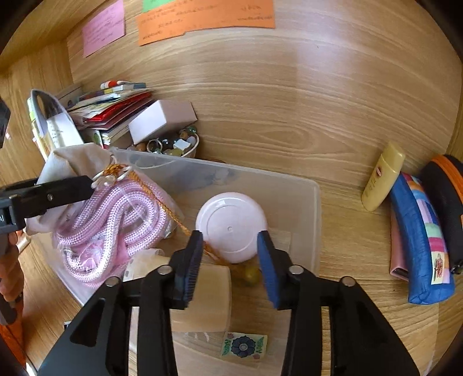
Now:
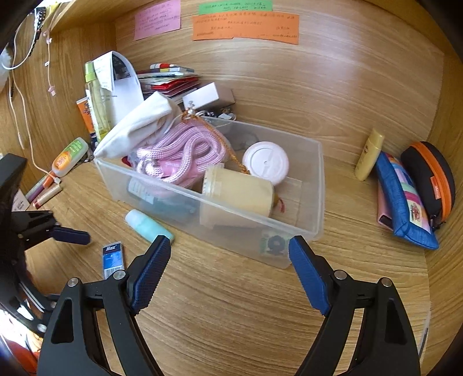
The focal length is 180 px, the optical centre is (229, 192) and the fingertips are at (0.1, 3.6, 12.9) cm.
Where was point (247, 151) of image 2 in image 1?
[202, 209]
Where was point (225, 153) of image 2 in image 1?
[165, 220]
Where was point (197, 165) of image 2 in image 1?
[127, 245]
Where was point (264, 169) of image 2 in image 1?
[226, 237]
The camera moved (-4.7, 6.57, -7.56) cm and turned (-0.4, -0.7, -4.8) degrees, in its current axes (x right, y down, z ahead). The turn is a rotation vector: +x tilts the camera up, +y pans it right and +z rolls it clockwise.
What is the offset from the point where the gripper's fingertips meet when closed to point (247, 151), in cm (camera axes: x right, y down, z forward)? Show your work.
Same point in image 1: (202, 209)
Lens distortion: small
With the camera's turn undone = (202, 209) rotated by (0.4, 0.7, 4.8) degrees = (203, 205)
Disparity in y = 205 - 151 = 54 px
Pixels from centre = 205 - 192 = 13 px
Depth = (focal length * move down - pixels from centre * move ahead) / disparity = (180 * 6.57 - 13 * (-7.56)) / 54 = (1182.6 - (-98.28)) / 54 = 1280.88 / 54 = 23.7 cm
Right of the camera: about 2.5 cm
Down from the camera: about -5.6 cm
From the fingertips = (right, down, depth) - fingertips = (2.5, -5.6, 23.7) - (0.1, 3.6, 12.9) = (2.4, -9.2, 10.8) cm
Between the fingers? no
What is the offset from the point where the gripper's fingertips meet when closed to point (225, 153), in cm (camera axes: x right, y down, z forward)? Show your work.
Same point in image 1: (165, 220)
Lens distortion: small
With the camera's turn undone = (165, 220) rotated by (0.4, 0.7, 4.8) degrees = (165, 213)
Disparity in x = 165 - 225 = -60 px
Pixels from centre = 165 - 229 = -64 px
Depth = (focal length * move right - pixels from centre * move ahead) / disparity = (180 * (-4.7) - (-64) * (-7.56)) / (-60) = (-846 - 483.84) / (-60) = -1329.84 / (-60) = 22.2 cm
Right of the camera: about -0.5 cm
Down from the camera: about -5.0 cm
From the fingertips = (right, down, depth) - fingertips = (-0.5, -5.0, 22.2) - (0.1, 3.6, 12.9) = (-0.6, -8.6, 9.3) cm
Between the fingers? no
